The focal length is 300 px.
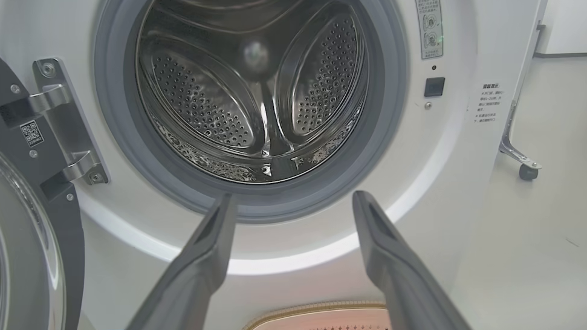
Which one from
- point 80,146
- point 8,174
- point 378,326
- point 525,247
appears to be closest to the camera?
point 8,174

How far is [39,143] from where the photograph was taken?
0.848ft

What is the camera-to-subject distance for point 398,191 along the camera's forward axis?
16.06 inches

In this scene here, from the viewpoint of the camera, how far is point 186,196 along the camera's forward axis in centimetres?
38.2

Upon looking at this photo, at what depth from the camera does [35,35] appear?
0.26 metres

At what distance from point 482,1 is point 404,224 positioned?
0.28m

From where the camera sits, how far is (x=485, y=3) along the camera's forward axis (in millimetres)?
293

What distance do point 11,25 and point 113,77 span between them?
9.0 centimetres

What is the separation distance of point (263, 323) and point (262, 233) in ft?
0.47

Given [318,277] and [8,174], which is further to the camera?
[318,277]

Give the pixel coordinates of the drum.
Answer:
(259, 63)

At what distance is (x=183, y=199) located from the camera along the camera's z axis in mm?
383

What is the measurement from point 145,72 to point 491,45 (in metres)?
0.39

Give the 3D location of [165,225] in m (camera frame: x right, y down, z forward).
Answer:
(-0.173, 0.082, 0.396)

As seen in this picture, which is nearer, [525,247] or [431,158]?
[431,158]

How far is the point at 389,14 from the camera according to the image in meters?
0.31

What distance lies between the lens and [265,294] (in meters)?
0.46

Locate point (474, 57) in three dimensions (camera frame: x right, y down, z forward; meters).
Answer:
(0.199, -0.118, 0.321)
